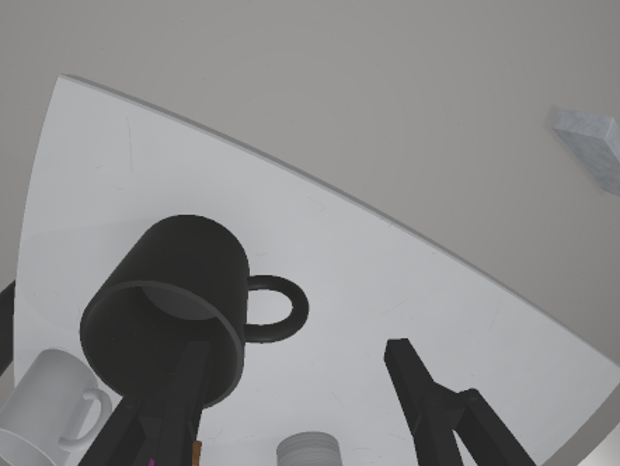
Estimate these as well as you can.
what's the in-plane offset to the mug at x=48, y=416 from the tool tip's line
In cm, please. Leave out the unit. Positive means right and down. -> [-18.9, 12.1]
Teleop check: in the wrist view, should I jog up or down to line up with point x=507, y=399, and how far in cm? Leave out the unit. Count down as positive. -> 20.7
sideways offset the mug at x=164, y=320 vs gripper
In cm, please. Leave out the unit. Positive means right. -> -9.2
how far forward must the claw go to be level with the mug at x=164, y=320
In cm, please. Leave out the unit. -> 10.8
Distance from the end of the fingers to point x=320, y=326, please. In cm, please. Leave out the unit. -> 15.0
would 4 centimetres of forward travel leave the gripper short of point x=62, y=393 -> Yes
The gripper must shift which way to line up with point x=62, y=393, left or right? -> left
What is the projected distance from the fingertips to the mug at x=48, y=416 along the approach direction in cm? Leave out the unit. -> 4.6
